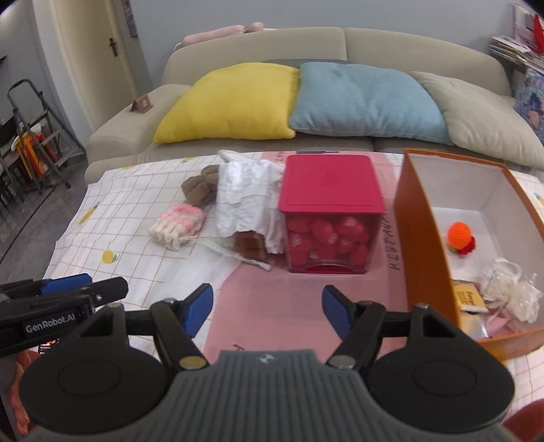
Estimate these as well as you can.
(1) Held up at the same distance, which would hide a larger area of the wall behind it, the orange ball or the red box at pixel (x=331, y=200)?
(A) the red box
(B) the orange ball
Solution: (A) the red box
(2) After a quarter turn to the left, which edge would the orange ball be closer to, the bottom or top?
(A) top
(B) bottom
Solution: (A) top
